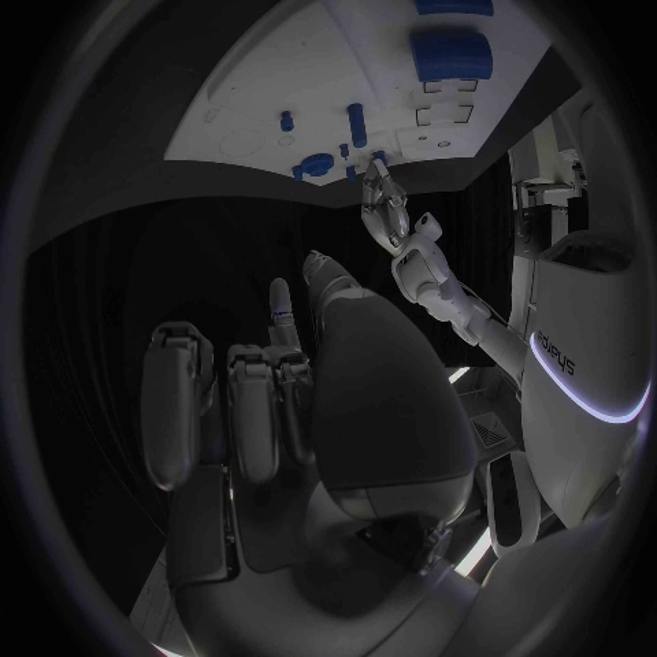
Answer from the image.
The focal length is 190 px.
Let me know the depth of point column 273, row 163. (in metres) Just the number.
0.268
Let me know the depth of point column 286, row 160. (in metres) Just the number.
0.271
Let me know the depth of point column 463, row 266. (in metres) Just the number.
1.136
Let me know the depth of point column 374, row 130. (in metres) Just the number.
0.207
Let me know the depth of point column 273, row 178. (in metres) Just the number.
0.345
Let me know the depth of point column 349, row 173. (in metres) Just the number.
0.352
